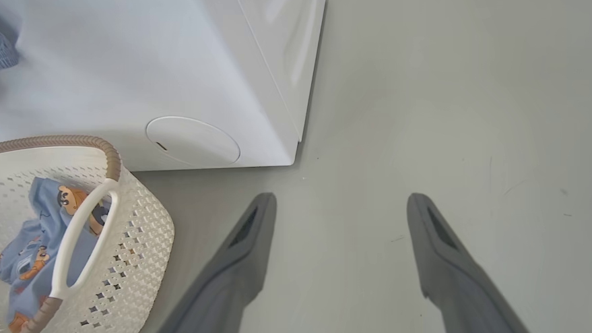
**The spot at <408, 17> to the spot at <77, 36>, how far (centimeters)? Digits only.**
47.8

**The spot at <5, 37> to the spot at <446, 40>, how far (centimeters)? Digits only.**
53.3

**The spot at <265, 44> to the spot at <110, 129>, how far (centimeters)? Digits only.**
21.2

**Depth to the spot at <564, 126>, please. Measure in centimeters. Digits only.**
37.0

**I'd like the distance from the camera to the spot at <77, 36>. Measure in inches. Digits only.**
11.1

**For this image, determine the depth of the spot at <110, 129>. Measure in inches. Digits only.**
16.0

